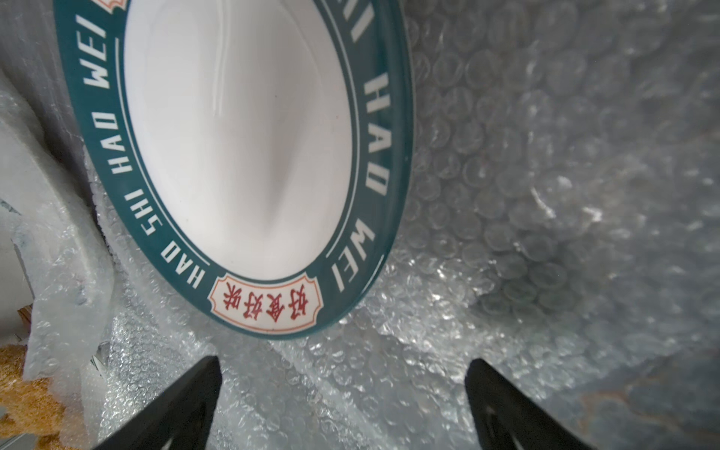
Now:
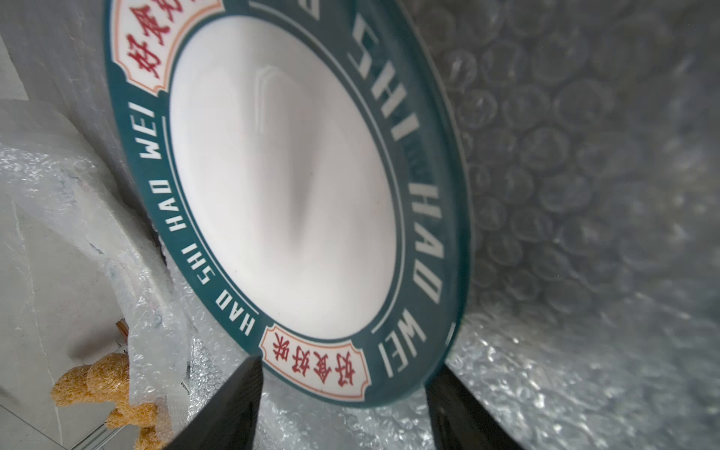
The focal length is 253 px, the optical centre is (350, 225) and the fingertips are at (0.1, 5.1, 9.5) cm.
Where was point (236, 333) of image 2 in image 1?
[182, 287]
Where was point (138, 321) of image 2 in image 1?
[50, 283]
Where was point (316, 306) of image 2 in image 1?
[272, 249]
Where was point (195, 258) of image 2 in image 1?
[141, 205]
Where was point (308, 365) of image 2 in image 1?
[260, 308]
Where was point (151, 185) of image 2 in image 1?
[94, 118]
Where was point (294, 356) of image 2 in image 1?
[246, 303]
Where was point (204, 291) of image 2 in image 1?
[147, 243]
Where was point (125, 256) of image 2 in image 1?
[46, 212]
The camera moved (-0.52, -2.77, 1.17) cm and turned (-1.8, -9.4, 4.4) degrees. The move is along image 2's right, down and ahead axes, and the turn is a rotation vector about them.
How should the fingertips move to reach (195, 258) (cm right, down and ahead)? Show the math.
Match in image 1: (141, 205)
Lens distortion: small, but non-square pixels can throw off triangulation
Depth ≈ 17.9 cm
Right of the camera ≈ -10.9 cm
Down from the camera ≈ 2.2 cm
Offset = (right, down, depth) - fingertips = (-10.9, 2.2, 17.9) - (0.1, 5.1, 9.5) = (-11.0, -2.9, 8.4) cm
Would the fingertips close on that exact spot? no
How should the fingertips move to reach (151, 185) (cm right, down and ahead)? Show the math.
Match in image 1: (94, 118)
Lens distortion: small, but non-square pixels can throw off triangulation
Depth ≈ 16.2 cm
Right of the camera ≈ -12.7 cm
Down from the camera ≈ -2.4 cm
Offset = (right, down, depth) - fingertips = (-12.7, -2.4, 16.2) - (0.1, 5.1, 9.5) = (-12.8, -7.5, 6.7) cm
Would the fingertips close on that exact spot? no
